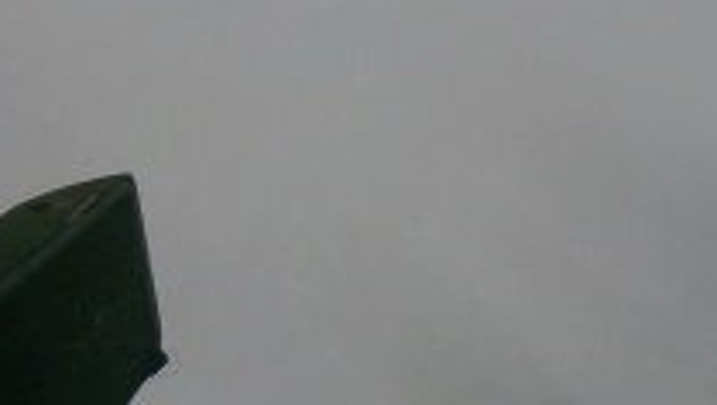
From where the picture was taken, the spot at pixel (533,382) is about 15.4 cm away.
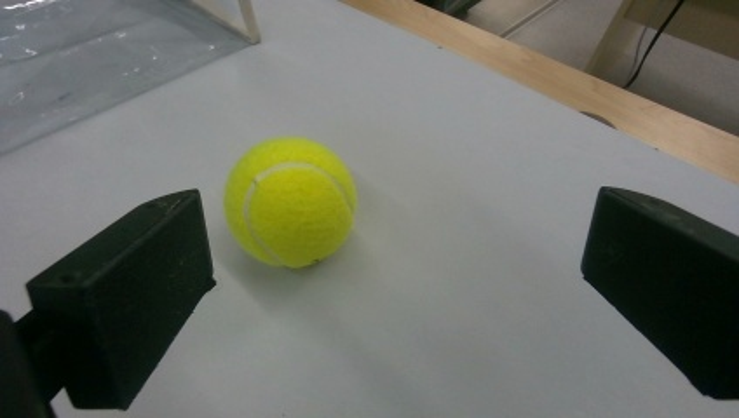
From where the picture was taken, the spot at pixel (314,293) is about 20.4 cm away.
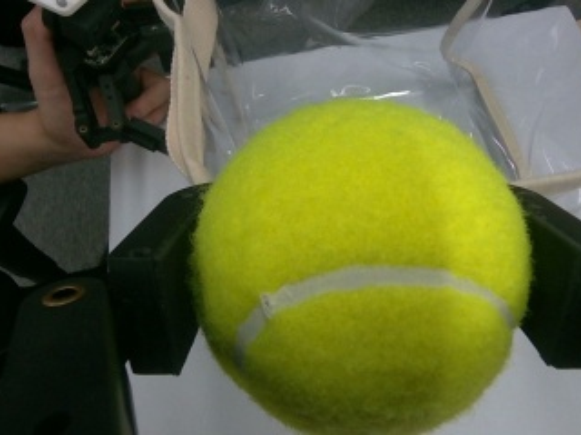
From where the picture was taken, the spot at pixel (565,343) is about 7.3 cm away.
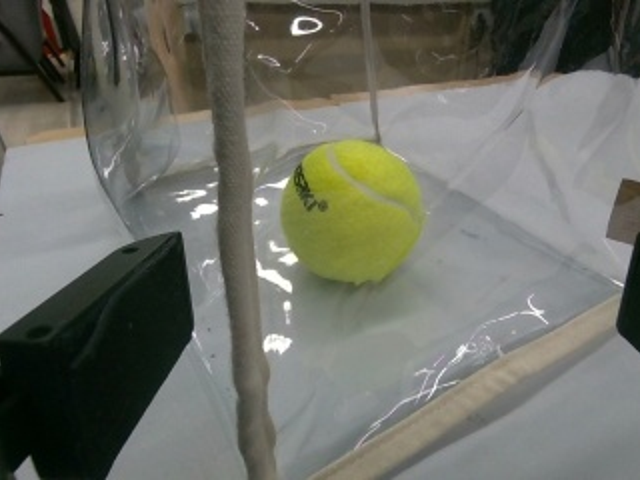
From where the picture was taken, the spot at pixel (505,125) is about 45.0 cm away.
